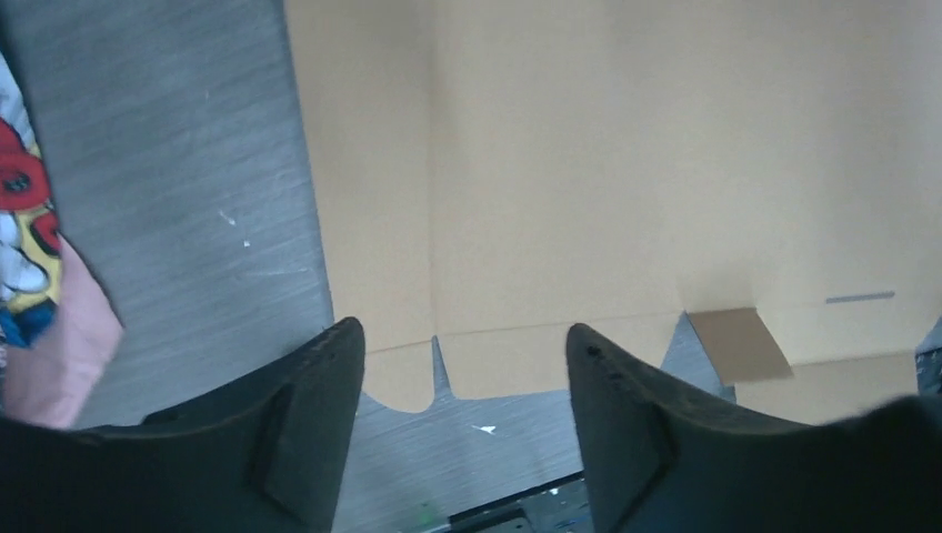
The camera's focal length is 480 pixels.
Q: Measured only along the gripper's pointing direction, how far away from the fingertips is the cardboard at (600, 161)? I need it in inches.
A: 5.5
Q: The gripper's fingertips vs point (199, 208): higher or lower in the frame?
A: lower
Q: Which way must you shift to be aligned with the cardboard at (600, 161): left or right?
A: right
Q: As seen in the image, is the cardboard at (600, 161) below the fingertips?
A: no
